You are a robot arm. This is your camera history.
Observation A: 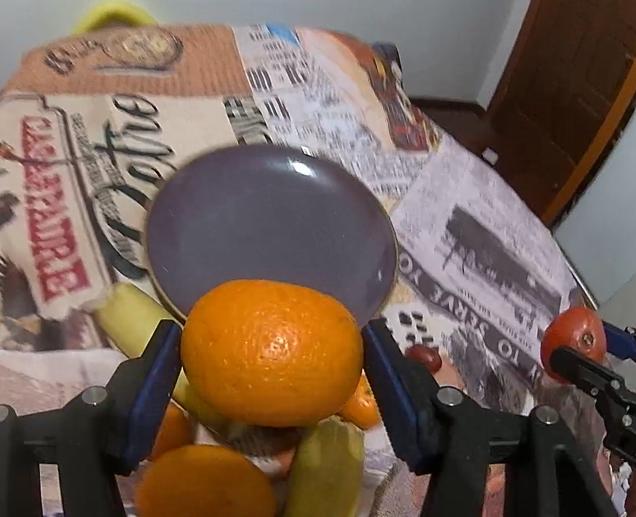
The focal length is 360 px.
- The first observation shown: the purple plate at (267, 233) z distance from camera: 10.7 in.
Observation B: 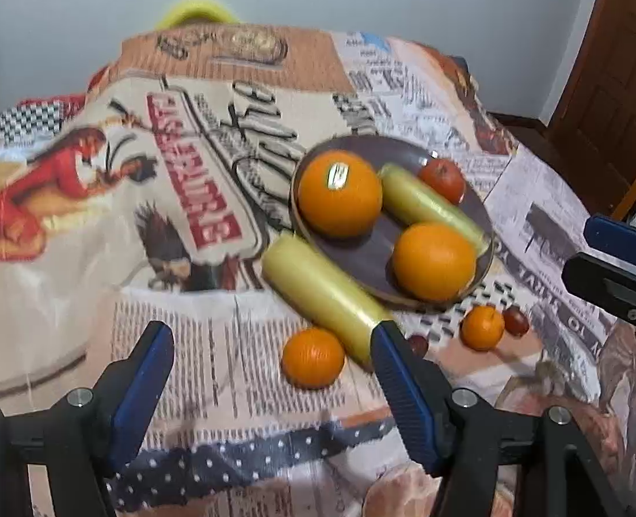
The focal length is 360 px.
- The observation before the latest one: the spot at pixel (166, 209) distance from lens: 9.5 in.
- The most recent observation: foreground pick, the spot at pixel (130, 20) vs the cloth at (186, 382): The cloth at (186, 382).
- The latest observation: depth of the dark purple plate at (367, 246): 11.3 in.
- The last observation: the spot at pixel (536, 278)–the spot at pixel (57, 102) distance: 35.2 in.
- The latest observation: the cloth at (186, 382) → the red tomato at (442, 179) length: 10.2 in.
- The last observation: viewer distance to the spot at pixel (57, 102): 22.0 in.
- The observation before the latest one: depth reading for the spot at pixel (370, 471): 7.2 in.
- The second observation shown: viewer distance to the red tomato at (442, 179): 11.7 in.
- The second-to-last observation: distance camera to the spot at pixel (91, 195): 9.7 in.
